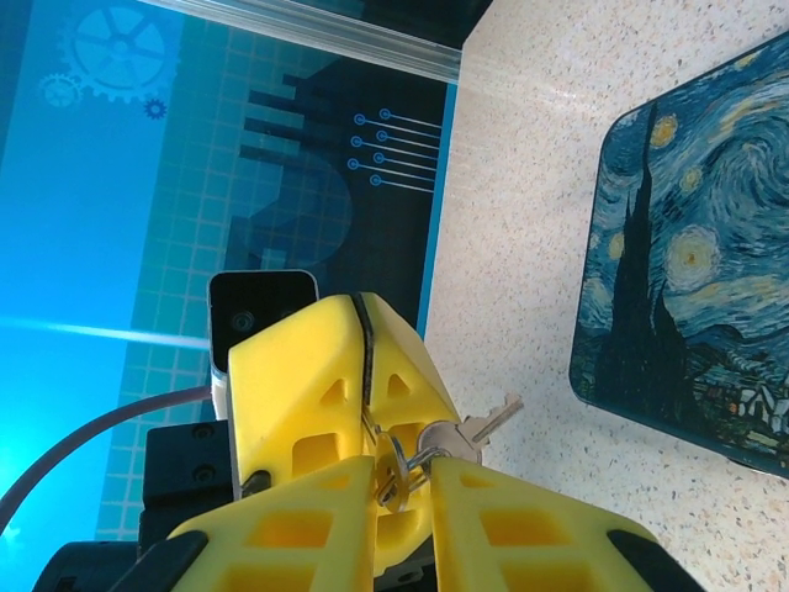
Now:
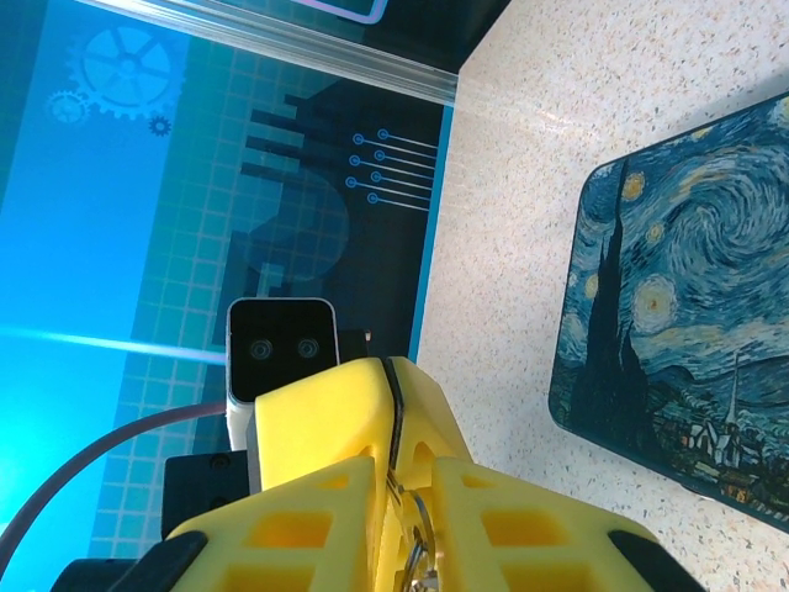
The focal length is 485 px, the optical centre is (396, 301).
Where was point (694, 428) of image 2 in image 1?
[745, 393]
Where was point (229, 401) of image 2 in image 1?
[214, 375]
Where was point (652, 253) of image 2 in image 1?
[688, 202]
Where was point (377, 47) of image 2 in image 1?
[377, 23]
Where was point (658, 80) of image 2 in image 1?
[682, 30]
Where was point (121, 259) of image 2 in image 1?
[119, 247]
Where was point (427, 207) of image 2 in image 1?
[431, 189]
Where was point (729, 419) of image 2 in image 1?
[787, 381]
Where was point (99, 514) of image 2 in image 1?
[103, 506]
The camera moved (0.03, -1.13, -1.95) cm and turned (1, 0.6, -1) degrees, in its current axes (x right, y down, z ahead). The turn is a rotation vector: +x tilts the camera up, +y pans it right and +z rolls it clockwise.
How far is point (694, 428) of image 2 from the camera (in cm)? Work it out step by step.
Match in image 1: (745, 393)
Lens distortion: small
Corrected for the turn = (745, 393) rotated by (-1, -0.6, 1) degrees = (737, 407)
Parallax in x = 737 - 694 = 43 px
Pixels from centre = 737 - 396 = 341 px
Depth = (focal length * move right - pixels from centre * move ahead) / parallax = (485 * 0.03 - 341 * (-1.95)) / 43 = (14.55 - (-664.95)) / 43 = 679.5 / 43 = 15.8 cm
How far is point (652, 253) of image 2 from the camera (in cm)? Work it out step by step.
Match in image 1: (688, 202)
Lens distortion: small
Corrected for the turn = (688, 202) rotated by (-1, -0.6, 1) degrees = (682, 216)
Parallax in y = 216 - 253 = -37 px
Pixels from centre = 216 - 301 = -85 px
Depth = (focal length * move down - pixels from centre * move ahead) / parallax = (485 * (-1.13) - (-85) * (-1.95)) / (-37) = (-548.05 - 165.75) / (-37) = -713.8 / (-37) = 19.3 cm
